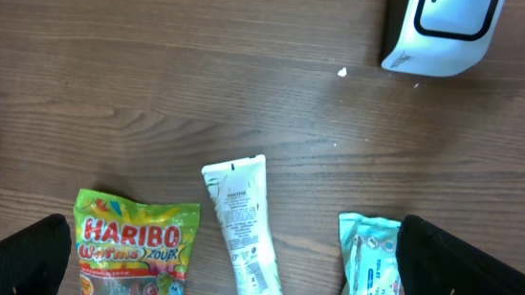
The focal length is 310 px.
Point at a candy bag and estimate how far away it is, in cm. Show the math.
Location: (135, 237)
Edges: (76, 242), (193, 242)
Span in pixels = 193 - 76 = 117 px
Actual span ≈ 12.9 cm
Depth = focal length · actual span / span in pixels = 310 · 12.9 / 117 = 34.2 cm
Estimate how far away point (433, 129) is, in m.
0.371
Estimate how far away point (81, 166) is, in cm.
39.3
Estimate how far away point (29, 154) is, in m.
0.398
